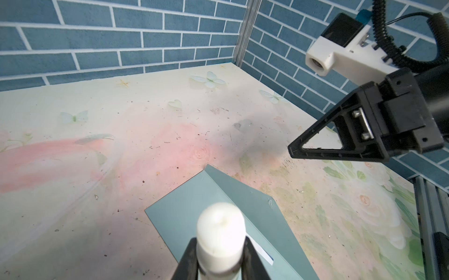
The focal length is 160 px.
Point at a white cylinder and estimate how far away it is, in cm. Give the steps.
Location: (220, 225)
Endpoints: (197, 238), (244, 239)
Size in the image = √((244 − 197)² + (239 − 238)²) = 47 px
Physical size ≈ 2.1 cm
Depth = focal length × physical size ÷ size in the image = 160 × 2.1 ÷ 47 = 7.1 cm
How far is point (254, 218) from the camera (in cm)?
25.3
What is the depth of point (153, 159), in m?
0.28
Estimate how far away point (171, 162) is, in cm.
28.2
